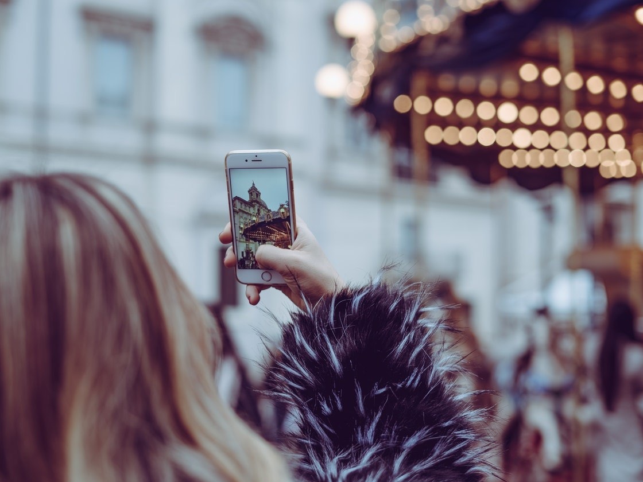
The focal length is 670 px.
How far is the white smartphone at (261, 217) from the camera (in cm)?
148.6
